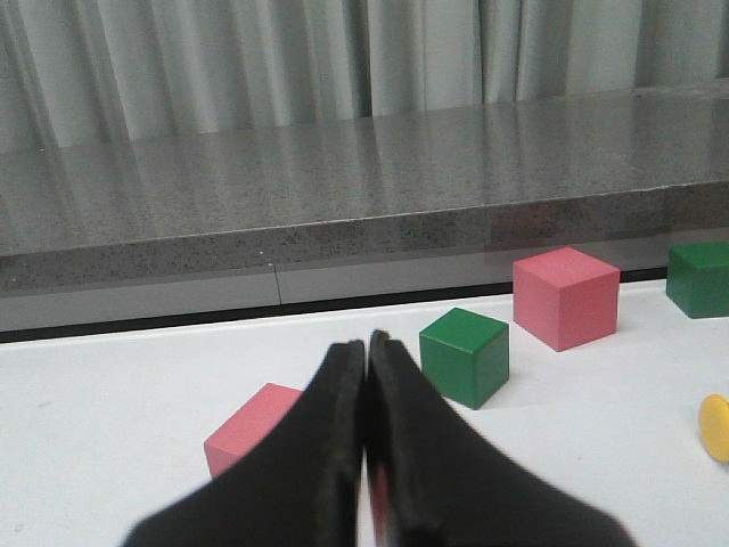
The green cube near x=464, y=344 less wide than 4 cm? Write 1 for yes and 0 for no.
0
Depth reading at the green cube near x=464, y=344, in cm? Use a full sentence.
The distance between the camera and the green cube near x=464, y=344 comes out to 39.9 cm.
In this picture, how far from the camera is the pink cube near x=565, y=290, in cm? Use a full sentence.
The distance between the camera and the pink cube near x=565, y=290 comes out to 44.4 cm.
